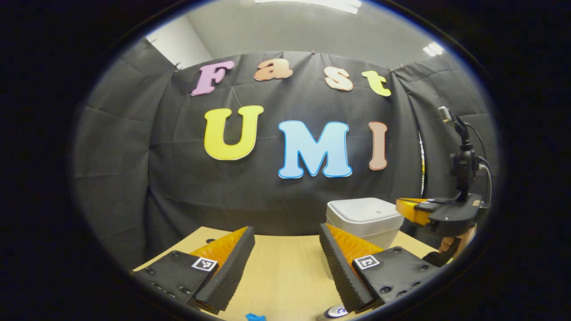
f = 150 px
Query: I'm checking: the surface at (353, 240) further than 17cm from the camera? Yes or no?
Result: no
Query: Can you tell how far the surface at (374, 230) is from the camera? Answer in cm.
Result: 27.3
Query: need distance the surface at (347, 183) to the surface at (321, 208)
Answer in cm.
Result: 20.1
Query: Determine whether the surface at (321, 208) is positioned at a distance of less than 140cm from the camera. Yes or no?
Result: yes
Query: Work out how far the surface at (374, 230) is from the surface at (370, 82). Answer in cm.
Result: 93.8
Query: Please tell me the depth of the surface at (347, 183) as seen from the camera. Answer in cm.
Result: 65.9
